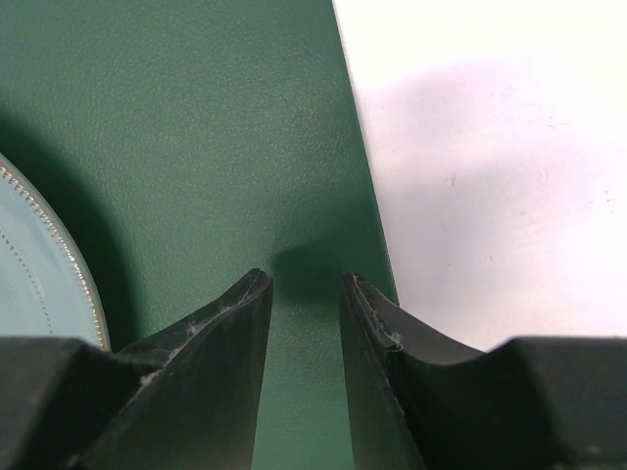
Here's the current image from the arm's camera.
1. Would a move to the left bring the gripper in line with the plate at (49,294)? True or false?
true
2. how much do we shift the wrist sideways to center the fingers on the dark green placemat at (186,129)
4.8 cm to the left
